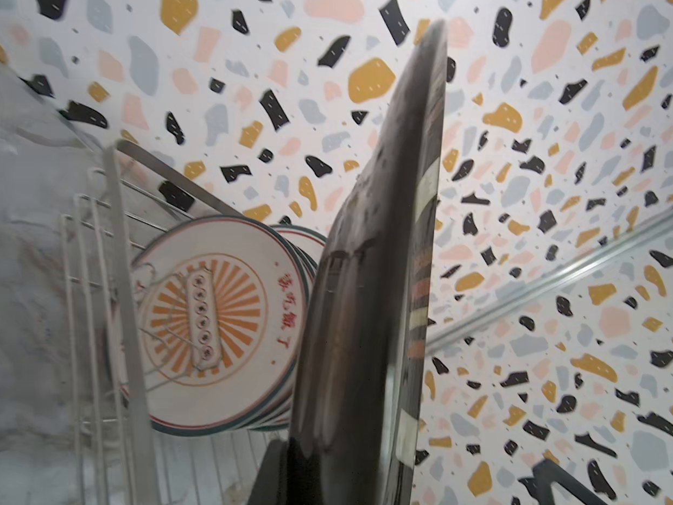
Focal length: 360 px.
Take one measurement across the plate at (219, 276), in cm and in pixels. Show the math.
Physical size ~ 17.6 cm
Opposite edges: (217, 216), (227, 429)
Size in pixels = sqrt((227 - 217)**2 + (429 - 216)**2) = 213 px
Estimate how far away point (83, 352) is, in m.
0.307
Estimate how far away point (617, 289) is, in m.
0.784
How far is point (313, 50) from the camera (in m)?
0.466
